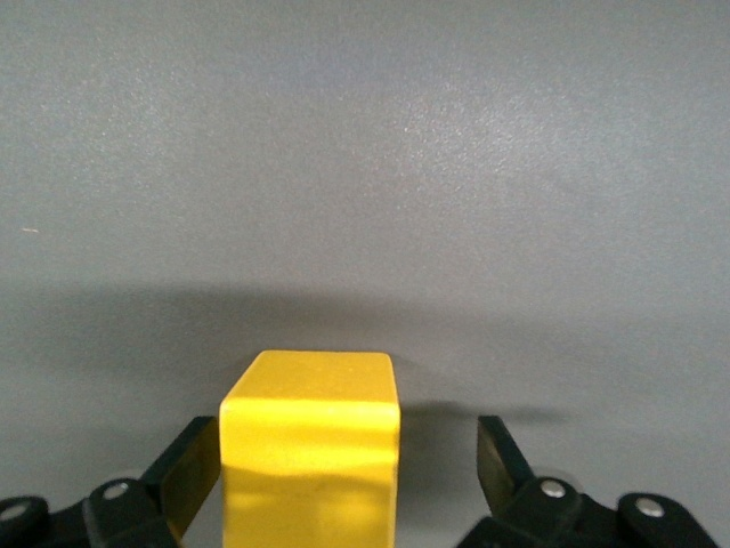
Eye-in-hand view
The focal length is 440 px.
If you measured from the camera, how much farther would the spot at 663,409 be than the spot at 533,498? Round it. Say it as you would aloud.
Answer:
Eight centimetres.
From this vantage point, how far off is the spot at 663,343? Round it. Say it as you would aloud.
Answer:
Eighteen centimetres.
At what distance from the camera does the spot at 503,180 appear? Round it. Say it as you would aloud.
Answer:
Seventeen centimetres.
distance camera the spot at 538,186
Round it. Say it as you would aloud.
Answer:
Seventeen centimetres.
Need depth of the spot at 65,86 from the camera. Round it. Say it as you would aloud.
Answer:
Sixteen centimetres.
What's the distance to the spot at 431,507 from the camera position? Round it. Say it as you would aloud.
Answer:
Eighteen centimetres.
